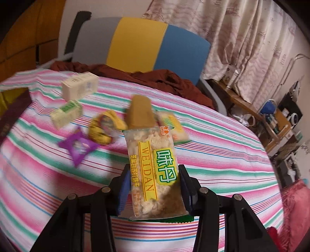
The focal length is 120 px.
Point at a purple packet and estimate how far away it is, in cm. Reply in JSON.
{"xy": [77, 146], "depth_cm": 15.3}
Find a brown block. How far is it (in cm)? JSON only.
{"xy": [140, 114], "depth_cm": 22.1}
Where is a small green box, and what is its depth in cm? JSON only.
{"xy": [67, 113], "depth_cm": 18.2}
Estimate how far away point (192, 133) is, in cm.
29.7
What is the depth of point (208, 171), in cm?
22.8
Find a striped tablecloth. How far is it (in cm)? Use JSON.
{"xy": [213, 155], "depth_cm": 26.7}
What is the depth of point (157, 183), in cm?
9.7
